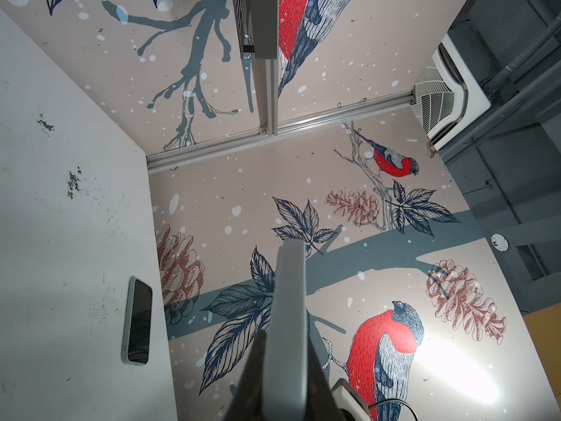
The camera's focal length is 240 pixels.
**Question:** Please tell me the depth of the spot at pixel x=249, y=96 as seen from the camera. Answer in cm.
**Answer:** ~67.2 centimeters

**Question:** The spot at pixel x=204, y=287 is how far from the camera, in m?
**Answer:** ~0.693 meters

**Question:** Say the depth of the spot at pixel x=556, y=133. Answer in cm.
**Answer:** ~156.6 centimeters

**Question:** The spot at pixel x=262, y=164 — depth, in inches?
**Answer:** ~31.3 inches

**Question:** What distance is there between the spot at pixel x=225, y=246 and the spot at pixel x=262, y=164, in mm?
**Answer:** ~278 millimeters

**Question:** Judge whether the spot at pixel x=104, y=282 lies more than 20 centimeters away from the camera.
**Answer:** Yes

